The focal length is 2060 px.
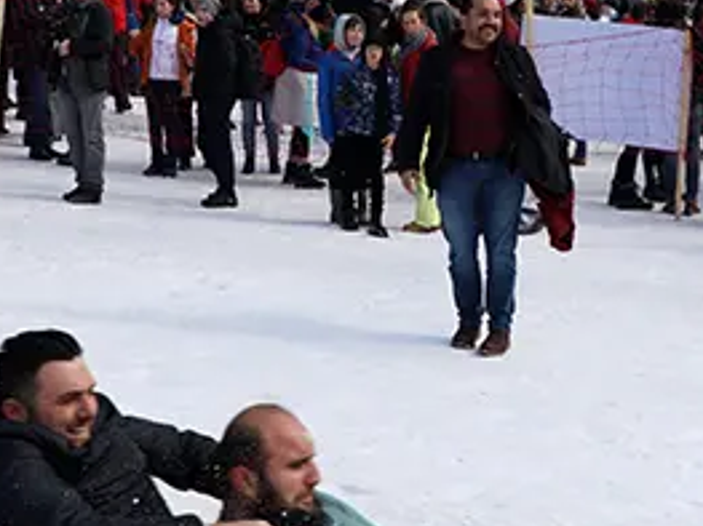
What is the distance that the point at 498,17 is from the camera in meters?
8.72

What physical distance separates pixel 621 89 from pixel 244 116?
3476mm

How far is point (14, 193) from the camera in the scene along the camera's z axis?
14.6 m

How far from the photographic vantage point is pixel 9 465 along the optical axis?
373 centimetres

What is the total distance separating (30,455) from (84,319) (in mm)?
5837

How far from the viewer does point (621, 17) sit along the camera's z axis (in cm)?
2038

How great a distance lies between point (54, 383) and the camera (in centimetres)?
384

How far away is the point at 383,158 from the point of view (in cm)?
1412

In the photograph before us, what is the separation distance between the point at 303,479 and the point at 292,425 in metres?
0.11

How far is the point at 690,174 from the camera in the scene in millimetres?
15884

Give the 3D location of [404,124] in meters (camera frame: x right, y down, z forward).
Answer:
(0.23, -0.60, 8.95)

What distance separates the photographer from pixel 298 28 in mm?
16418

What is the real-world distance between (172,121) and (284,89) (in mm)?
950

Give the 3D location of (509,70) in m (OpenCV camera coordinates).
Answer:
(0.66, -0.81, 8.67)

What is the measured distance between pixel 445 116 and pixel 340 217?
16.1ft

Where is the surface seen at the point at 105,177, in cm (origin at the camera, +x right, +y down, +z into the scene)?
(-189, -66, 1629)

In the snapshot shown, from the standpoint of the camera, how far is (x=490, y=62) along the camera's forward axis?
8.71m
